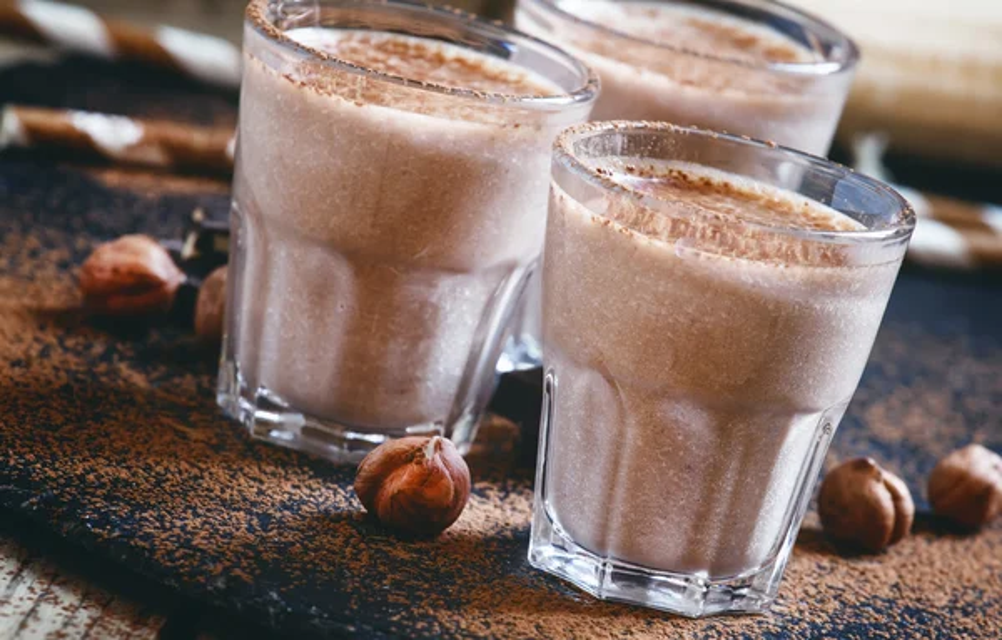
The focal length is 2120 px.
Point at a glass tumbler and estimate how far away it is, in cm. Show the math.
Position in the image: (697, 356)
Edge pixels: (647, 604), (743, 139)
Apparent size = sqrt((743 - 647)^2 + (604 - 139)^2) = 475 px
Real size: about 6.6 cm
Distance = focal length * real size / apparent size = 2120 * 6.6 / 475 = 29.5 cm
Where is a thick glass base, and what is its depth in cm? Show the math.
Position in the image: (647, 579)
Edge pixels: (530, 552), (770, 602)
Apparent size = sqrt((770 - 530)^2 + (602 - 552)^2) = 245 px
Real size: about 3.6 cm
Distance = focal length * real size / apparent size = 2120 * 3.6 / 245 = 31.2 cm
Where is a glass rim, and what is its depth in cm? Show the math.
Position in the image: (764, 147)
Edge pixels: (556, 137), (914, 218)
Apparent size = sqrt((914 - 556)^2 + (218 - 137)^2) = 367 px
Real size: about 5.1 cm
Distance = focal length * real size / apparent size = 2120 * 5.1 / 367 = 29.5 cm
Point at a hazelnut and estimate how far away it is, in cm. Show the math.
Position in the image: (414, 485)
Edge pixels: (356, 480), (468, 488)
Apparent size = sqrt((468 - 356)^2 + (488 - 480)^2) = 112 px
Real size: about 1.6 cm
Distance = focal length * real size / apparent size = 2120 * 1.6 / 112 = 30.3 cm
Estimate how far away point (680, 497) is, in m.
0.300
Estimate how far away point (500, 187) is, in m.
0.312
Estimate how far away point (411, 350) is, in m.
0.326
